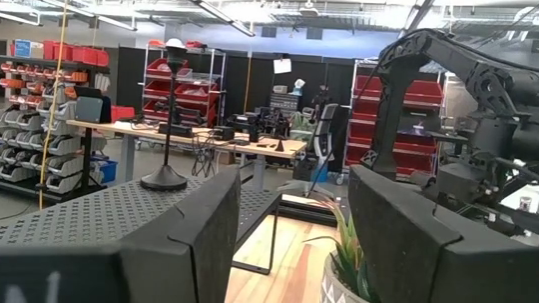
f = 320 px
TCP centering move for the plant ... right: 6.5 centimeters, down: 16.6 centimeters
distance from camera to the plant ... 28.7 centimeters
